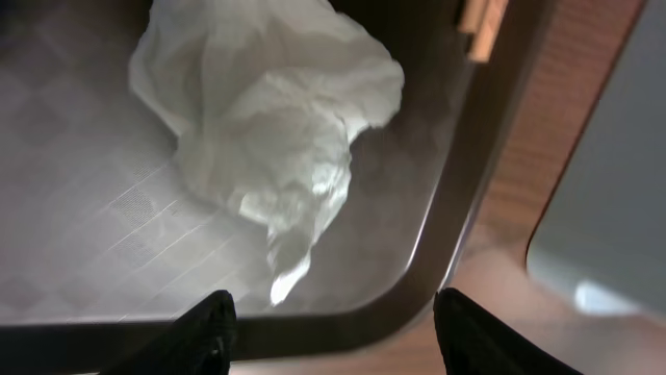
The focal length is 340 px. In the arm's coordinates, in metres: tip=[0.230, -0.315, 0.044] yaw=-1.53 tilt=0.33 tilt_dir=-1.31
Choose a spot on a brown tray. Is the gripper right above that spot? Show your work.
Brown tray: pixel (417, 259)
Going straight down, the gripper lands at: (294, 226)
Offset right in the image ≈ 0.059 m
Offset up in the image ≈ -0.027 m
Image right, in the arm's axes = (cos(yaw), sin(yaw)) = (cos(-1.53), sin(-1.53)) = (0.041, -0.999)
Image up, in the arm's axes = (-sin(yaw), cos(yaw)) = (0.999, 0.041)
Move = offset right * image right + offset up * image up = 0.059 * (0.041, -0.999) + (-0.027) * (0.999, 0.041) = (-0.025, -0.060) m
Target = tip + move = (0.230, -0.315) + (-0.025, -0.060) = (0.205, -0.375) m
Distance to move = sqrt((-0.025)^2 + (-0.060)^2) = 0.065 m
Lined up (within 0.02 m)? 0.065 >= 0.02, so no
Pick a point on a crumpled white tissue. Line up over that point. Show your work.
Crumpled white tissue: pixel (270, 115)
Going straight down, the gripper lands at: (294, 226)
Offset right in the image ≈ -0.011 m
Offset up in the image ≈ 0.050 m
Image right, in the arm's axes = (cos(yaw), sin(yaw)) = (cos(-1.53), sin(-1.53)) = (0.041, -0.999)
Image up, in the arm's axes = (-sin(yaw), cos(yaw)) = (0.999, 0.041)
Move = offset right * image right + offset up * image up = -0.011 * (0.041, -0.999) + 0.050 * (0.999, 0.041) = (0.049, 0.013) m
Target = tip + move = (0.230, -0.315) + (0.049, 0.013) = (0.279, -0.302) m
Distance to move = sqrt(0.049^2 + 0.013^2) = 0.051 m
Already lined up (within 0.02 m)? 0.051 >= 0.02, so no
